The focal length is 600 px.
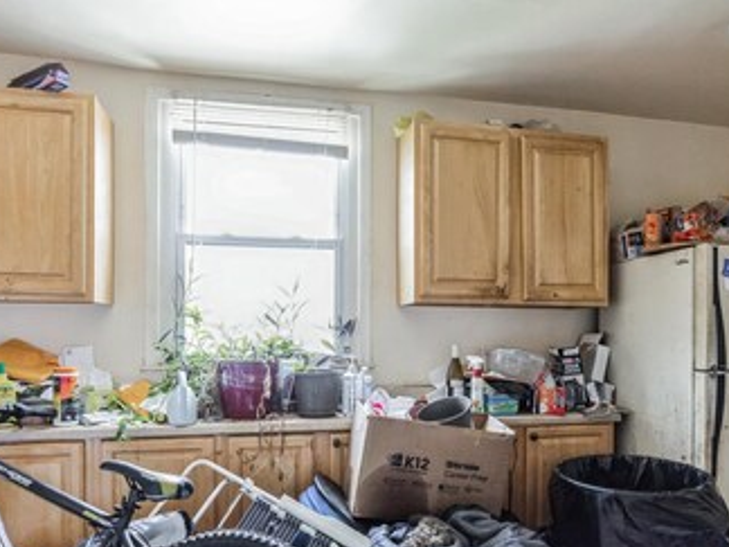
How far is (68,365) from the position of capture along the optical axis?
271cm

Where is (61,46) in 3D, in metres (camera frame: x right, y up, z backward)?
(-1.26, 0.93, -2.73)

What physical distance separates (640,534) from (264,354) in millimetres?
1735

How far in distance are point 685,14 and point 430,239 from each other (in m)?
1.30

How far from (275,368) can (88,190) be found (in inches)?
40.8

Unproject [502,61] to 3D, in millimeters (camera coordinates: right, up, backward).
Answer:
(625, 922, -2754)

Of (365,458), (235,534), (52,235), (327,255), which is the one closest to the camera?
(235,534)

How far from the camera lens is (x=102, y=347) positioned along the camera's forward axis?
2784mm

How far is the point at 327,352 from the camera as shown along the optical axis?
9.60ft

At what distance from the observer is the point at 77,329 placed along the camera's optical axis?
2.77 m

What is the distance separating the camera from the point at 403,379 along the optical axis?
3.01 meters

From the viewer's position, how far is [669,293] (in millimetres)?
2568

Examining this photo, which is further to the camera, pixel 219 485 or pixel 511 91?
pixel 511 91

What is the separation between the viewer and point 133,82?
9.63 feet

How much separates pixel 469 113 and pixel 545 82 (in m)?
0.43

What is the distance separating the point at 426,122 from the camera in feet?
9.32

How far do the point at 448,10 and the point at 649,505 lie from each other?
1.91 meters

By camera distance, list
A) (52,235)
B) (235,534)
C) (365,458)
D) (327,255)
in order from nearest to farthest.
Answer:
(235,534) → (365,458) → (52,235) → (327,255)

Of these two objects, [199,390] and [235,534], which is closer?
[235,534]

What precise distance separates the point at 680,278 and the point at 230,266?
2035mm

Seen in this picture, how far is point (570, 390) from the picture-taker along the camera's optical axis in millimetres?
2831

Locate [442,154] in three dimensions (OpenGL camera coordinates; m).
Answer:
(0.37, 0.53, -2.83)

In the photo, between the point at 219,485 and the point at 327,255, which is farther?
the point at 327,255
